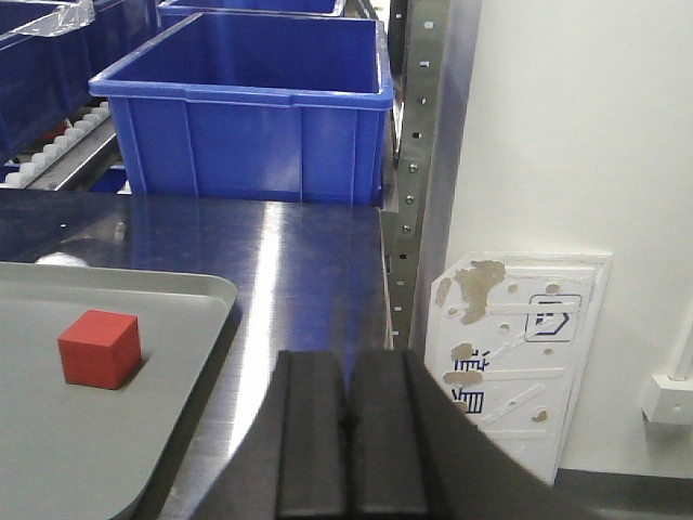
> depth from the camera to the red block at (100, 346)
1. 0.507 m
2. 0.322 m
2.
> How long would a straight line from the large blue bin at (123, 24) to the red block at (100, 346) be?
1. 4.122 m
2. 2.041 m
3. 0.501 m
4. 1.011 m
4.
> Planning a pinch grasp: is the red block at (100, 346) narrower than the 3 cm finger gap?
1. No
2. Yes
1.
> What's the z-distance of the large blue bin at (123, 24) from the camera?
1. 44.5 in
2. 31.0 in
1.
